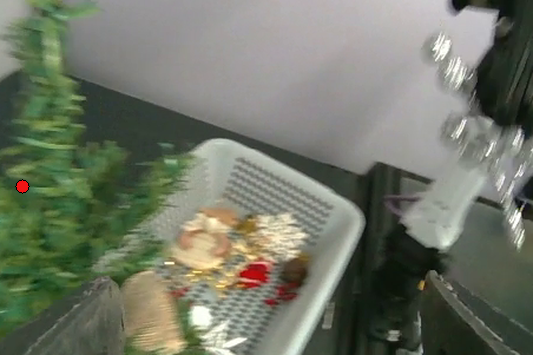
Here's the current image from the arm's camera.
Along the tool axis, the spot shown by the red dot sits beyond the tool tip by 5.6 cm.
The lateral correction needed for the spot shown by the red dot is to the left.
